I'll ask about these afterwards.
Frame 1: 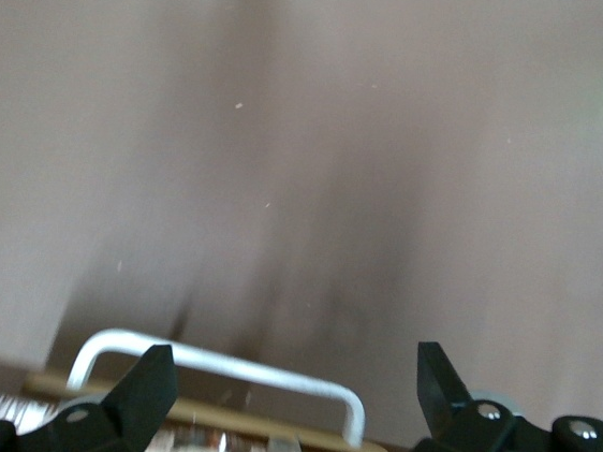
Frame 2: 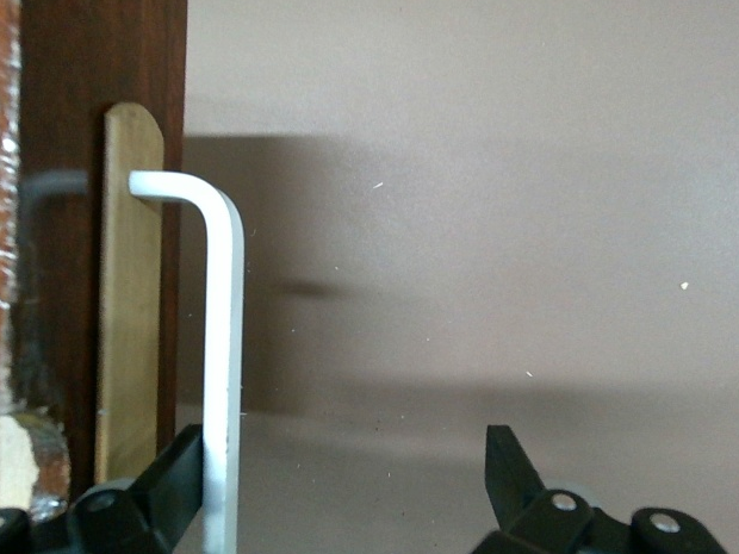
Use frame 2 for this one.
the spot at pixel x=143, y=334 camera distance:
14.8 cm
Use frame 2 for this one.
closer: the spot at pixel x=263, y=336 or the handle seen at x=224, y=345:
the handle seen at x=224, y=345
